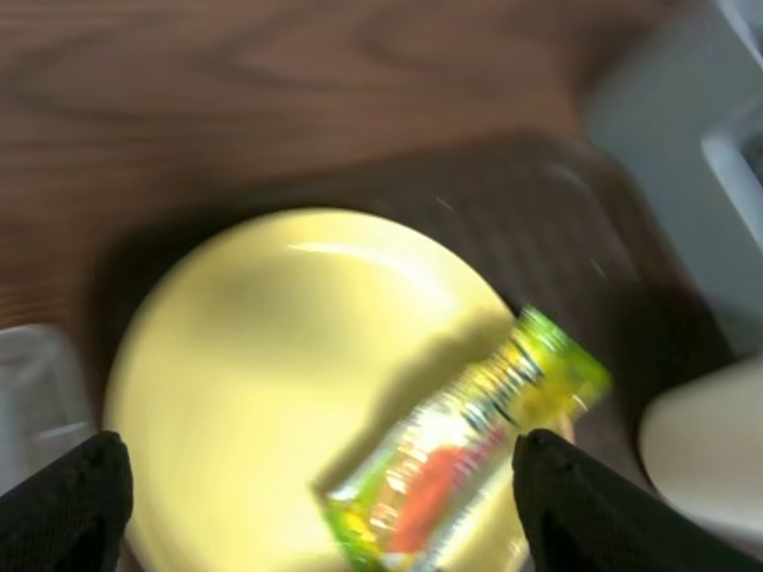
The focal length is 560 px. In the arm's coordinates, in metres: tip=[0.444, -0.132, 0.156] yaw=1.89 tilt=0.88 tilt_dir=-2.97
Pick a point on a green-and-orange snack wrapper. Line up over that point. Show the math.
Green-and-orange snack wrapper: pixel (397, 505)
Going straight down, the gripper lands at: (251, 486)
Gap right in the image ≈ 0.060 m
Gap up in the image ≈ -0.007 m
Image right, in the arm's axes = (cos(yaw), sin(yaw)) = (cos(1.89), sin(1.89)) = (-0.314, 0.949)
Image up, in the arm's axes = (-sin(yaw), cos(yaw)) = (-0.949, -0.314)
Move = gap right × image right + gap up × image up = 0.060 × (-0.314, 0.949) + (-0.007) × (-0.949, -0.314) = (-0.012, 0.059) m
New position = tip + move = (0.444, -0.132) + (-0.012, 0.059) = (0.432, -0.073) m
Distance to move = √((-0.012)² + 0.059²) = 0.060 m
Lined up to begin with (within 0.02 m)? 0.060 ≥ 0.02, so no
